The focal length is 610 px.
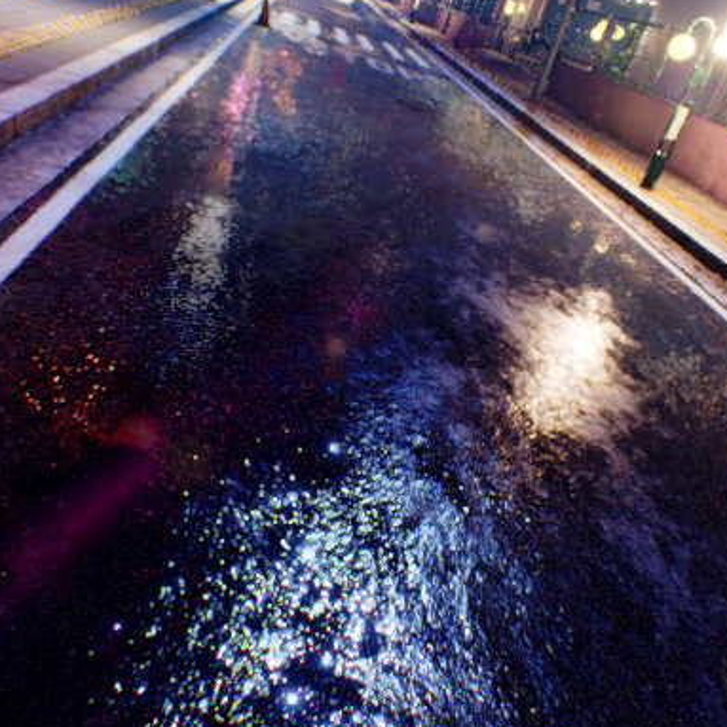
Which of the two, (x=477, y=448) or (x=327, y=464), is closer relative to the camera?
(x=327, y=464)

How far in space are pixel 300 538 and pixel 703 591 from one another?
1.56 m

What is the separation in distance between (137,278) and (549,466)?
7.31 ft

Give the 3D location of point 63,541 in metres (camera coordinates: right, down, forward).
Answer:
(-0.85, 0.50, 1.94)

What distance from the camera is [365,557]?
7.02 feet

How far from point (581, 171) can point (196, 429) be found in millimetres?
8167

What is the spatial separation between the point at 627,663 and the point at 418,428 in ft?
3.81

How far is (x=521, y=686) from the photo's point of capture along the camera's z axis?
190cm

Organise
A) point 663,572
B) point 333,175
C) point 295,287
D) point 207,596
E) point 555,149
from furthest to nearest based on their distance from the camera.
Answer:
point 555,149 > point 333,175 > point 295,287 > point 663,572 > point 207,596

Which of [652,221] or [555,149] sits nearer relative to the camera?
[652,221]

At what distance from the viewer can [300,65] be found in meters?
10.0

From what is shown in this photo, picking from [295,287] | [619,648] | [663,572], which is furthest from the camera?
[295,287]

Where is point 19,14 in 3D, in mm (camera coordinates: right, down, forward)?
(-3701, -3812, 6510)

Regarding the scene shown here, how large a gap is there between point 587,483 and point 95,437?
6.59 feet

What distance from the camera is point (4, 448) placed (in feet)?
7.08

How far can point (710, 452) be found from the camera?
126 inches

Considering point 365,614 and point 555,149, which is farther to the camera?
point 555,149

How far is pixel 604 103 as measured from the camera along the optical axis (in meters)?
12.0

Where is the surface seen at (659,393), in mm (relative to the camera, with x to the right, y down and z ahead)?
(1808, 174, 3589)

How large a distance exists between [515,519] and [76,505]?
154 cm

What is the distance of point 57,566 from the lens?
6.17 feet

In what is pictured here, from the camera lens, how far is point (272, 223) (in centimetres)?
420

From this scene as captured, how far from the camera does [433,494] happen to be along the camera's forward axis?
8.04 ft
